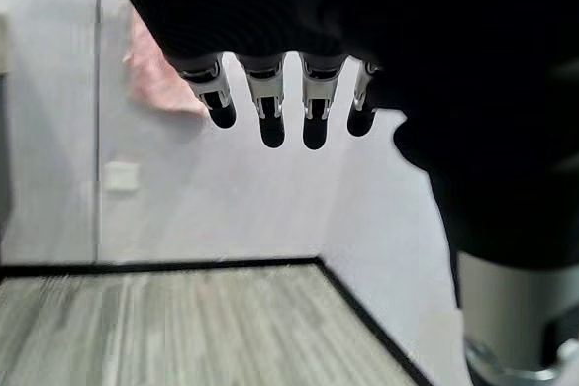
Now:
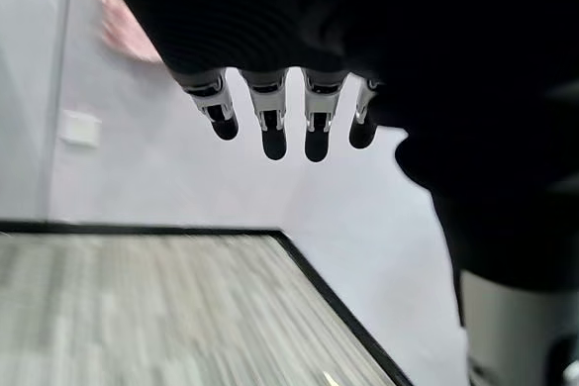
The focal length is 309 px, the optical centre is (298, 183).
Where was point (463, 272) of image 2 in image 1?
on the gripper
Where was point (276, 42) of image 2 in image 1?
on the gripper
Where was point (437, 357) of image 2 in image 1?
out of view
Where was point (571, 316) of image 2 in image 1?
on the gripper
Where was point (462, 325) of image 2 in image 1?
on the gripper
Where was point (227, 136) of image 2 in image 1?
moved
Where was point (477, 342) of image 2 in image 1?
on the gripper
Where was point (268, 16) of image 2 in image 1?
on the gripper
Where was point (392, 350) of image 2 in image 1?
out of view
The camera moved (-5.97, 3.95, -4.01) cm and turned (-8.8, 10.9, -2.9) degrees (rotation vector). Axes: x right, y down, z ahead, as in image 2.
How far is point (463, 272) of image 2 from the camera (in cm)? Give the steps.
In image 1: it moves with the camera, so can't triangulate
Depth by eye: about 7.7 cm
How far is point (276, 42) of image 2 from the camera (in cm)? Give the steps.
In image 1: it moves with the camera, so can't triangulate
Depth by eye: about 8.0 cm
